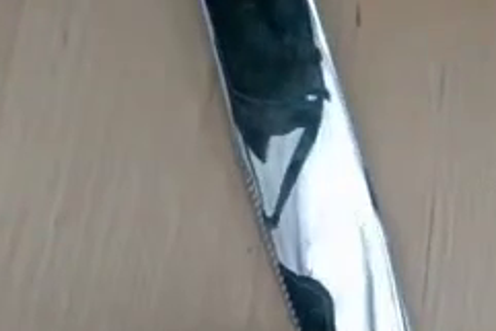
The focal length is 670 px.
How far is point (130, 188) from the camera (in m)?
0.10
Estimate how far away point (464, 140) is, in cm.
10.7
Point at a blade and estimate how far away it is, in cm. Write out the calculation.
Pixel: (293, 132)
Edges: (243, 164), (353, 130)
Apparent span = √((353 − 243)² + (164 − 130)²) = 115 px
Physical span ≈ 1.8 cm
Distance from the camera = focal length × physical span ÷ apparent span = 670 × 1.8 ÷ 115 = 10.5 cm
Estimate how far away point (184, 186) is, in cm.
10.0
